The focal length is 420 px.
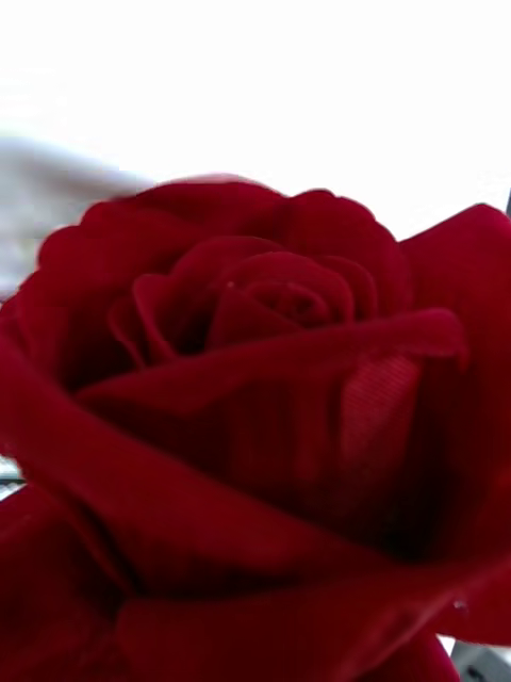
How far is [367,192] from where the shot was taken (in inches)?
9.88

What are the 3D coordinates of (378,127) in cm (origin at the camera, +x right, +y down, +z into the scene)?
(7.5, -12.6, 24.2)

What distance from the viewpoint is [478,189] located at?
318 millimetres

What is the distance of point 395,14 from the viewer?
22.8 cm

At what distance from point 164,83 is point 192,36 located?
0.075 ft

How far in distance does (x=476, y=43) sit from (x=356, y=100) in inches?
4.69

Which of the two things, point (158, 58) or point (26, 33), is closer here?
point (26, 33)

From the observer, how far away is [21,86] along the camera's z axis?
144mm

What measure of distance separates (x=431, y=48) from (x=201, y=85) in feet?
0.536

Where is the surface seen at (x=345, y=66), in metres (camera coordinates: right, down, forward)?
(0.050, -0.145, 0.218)

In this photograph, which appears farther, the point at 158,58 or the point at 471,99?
the point at 471,99

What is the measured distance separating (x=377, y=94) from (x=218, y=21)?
0.105 m

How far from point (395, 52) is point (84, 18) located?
173 millimetres

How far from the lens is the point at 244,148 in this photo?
0.649 feet

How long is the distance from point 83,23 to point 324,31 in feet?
0.388

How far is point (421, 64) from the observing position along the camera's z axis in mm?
249

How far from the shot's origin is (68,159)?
0.158m

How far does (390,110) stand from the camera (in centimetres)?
24.4

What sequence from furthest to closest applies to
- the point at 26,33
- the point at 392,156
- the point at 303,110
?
1. the point at 392,156
2. the point at 303,110
3. the point at 26,33

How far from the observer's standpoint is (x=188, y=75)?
0.175m

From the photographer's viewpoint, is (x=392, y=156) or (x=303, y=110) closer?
(x=303, y=110)

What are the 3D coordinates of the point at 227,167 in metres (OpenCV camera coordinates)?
(-0.011, -0.082, 0.195)

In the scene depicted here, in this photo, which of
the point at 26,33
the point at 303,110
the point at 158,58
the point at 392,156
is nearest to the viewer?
the point at 26,33
